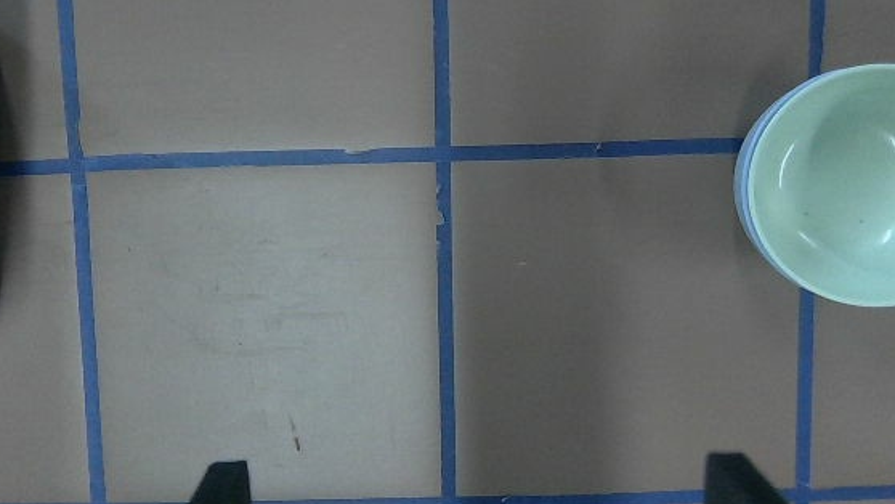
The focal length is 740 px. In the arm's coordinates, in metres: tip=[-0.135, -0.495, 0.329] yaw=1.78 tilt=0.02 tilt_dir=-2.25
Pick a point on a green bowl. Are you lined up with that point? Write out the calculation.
Green bowl: pixel (844, 183)
Where the gripper would land: (441, 249)
Offset right in the image ≈ 0.262 m
Offset up in the image ≈ 0.041 m
Image right, in the arm's axes = (cos(yaw), sin(yaw)) = (cos(1.78), sin(1.78)) = (-0.208, 0.978)
Image up, in the arm's axes = (-sin(yaw), cos(yaw)) = (-0.978, -0.208)
Move = offset right · image right + offset up · image up = 0.262 · (-0.208, 0.978) + 0.041 · (-0.978, -0.208) = (-0.095, 0.248) m
Target = tip + move = (-0.135, -0.495) + (-0.095, 0.248) = (-0.230, -0.247) m
Distance to move = √((-0.095)² + 0.248²) = 0.266 m
Lined up (within 0.02 m)? 0.266 ≥ 0.02, so no
